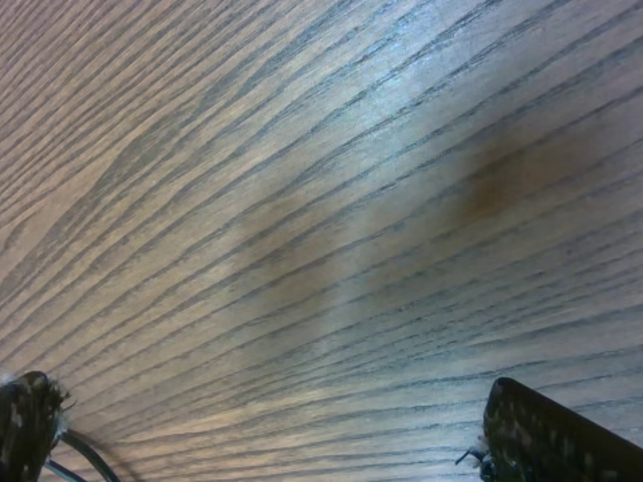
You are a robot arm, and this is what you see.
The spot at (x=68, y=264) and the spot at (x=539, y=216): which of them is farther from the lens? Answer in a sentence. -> It's the spot at (x=68, y=264).
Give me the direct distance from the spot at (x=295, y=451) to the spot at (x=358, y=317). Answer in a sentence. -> I get 7.0 centimeters.
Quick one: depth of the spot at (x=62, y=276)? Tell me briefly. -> Approximately 19.5 centimeters.
